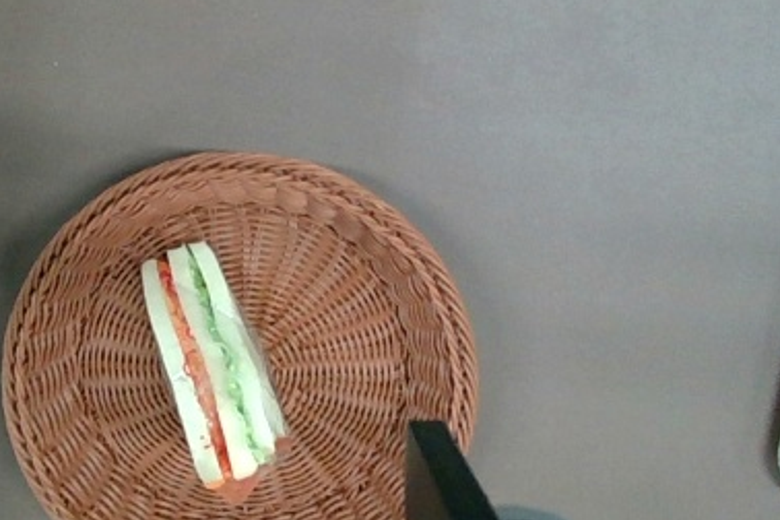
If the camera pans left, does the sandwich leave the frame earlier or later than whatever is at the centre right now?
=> Later
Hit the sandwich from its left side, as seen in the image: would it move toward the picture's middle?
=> Yes
